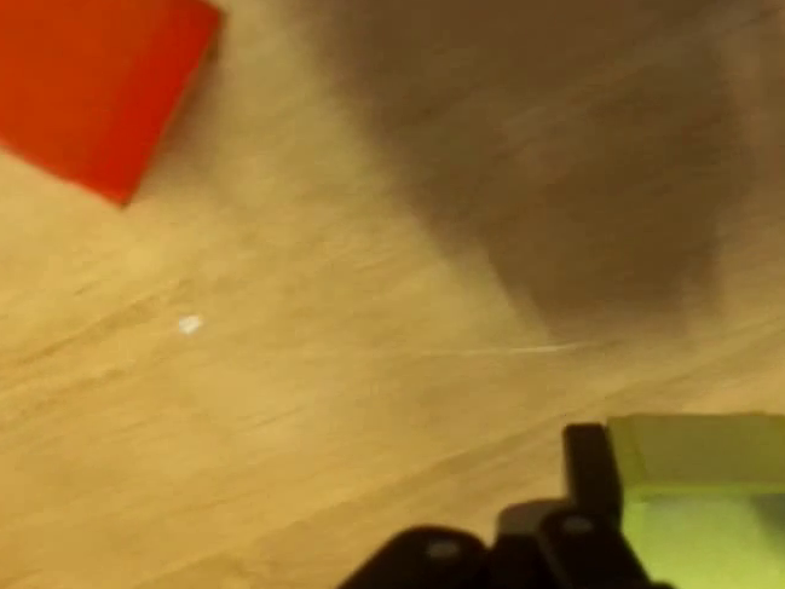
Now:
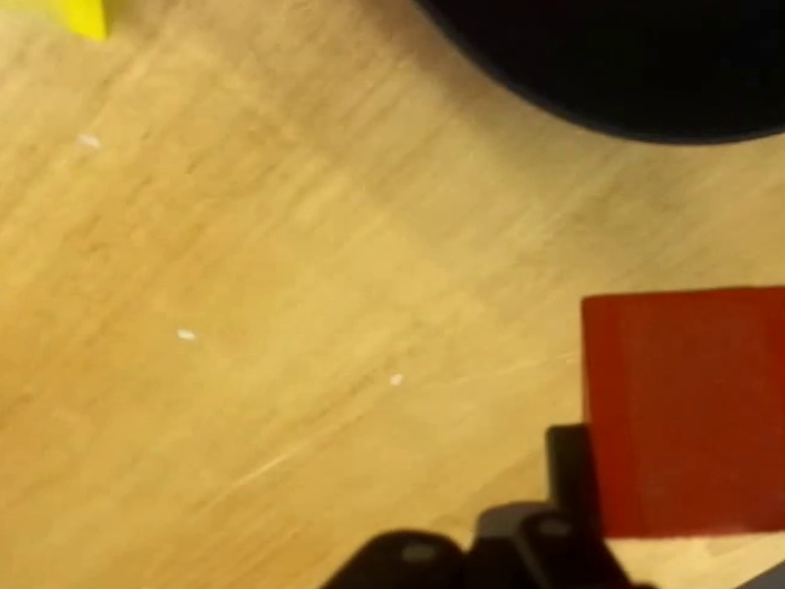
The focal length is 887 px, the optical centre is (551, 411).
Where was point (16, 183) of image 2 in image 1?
out of view
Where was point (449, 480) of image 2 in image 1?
[238, 504]
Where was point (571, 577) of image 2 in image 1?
on the gripper
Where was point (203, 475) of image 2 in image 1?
out of view
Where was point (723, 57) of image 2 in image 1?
out of view
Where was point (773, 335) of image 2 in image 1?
moved
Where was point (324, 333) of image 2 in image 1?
[77, 207]
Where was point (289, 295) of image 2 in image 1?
hidden
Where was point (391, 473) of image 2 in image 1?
[145, 473]
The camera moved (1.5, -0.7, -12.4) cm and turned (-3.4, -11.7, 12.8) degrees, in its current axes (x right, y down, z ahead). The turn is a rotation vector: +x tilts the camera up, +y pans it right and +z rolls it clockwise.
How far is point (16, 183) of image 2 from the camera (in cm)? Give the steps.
Same point in image 1: out of view, so can't triangulate
Depth by eye ≈ 27.4 cm
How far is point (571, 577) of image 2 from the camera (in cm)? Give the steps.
Same point in image 1: it moves with the camera, so can't triangulate
Depth by eye ≈ 11.3 cm
